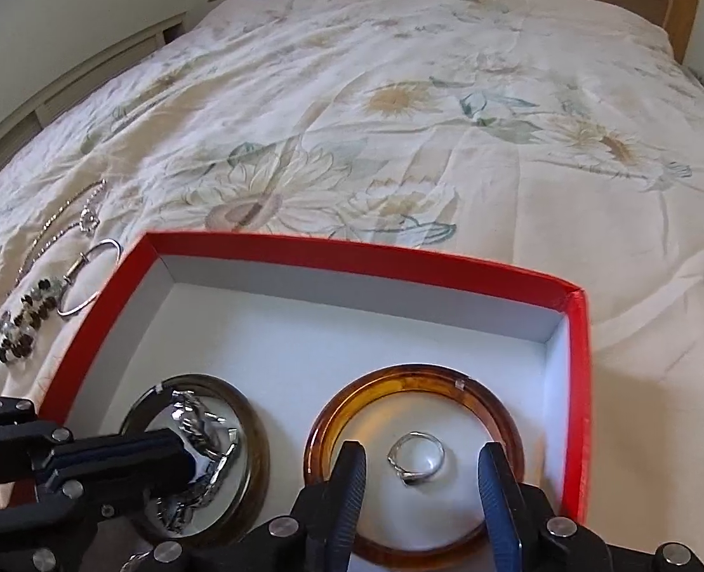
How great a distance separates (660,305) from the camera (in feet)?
0.488

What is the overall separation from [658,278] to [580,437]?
126 mm

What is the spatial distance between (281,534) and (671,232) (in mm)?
251

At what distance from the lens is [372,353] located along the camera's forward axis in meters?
0.158

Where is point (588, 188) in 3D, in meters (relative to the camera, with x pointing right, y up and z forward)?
(0.149, 0.070, 0.217)

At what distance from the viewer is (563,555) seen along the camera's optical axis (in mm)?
54

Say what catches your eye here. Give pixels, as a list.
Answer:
- amber bangle (412, 379)
- beaded bracelet (23, 315)
- thin silver bangle (87, 285)
- small silver ring (418, 457)
- silver chain watch (202, 426)
- dark bangle (256, 426)

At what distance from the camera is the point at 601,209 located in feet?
0.655

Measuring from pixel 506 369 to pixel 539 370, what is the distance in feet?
0.044

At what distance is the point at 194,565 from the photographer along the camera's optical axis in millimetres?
62

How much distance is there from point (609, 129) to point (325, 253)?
0.314 metres

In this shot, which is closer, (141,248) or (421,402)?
(421,402)

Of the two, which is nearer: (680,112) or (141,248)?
(141,248)

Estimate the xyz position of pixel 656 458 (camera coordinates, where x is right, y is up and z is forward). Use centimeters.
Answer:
(11.6, -6.3, 10.6)

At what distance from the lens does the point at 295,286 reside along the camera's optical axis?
176 millimetres

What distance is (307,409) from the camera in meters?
0.147

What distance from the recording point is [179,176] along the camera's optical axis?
0.922 ft

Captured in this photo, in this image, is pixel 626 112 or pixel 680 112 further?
pixel 680 112
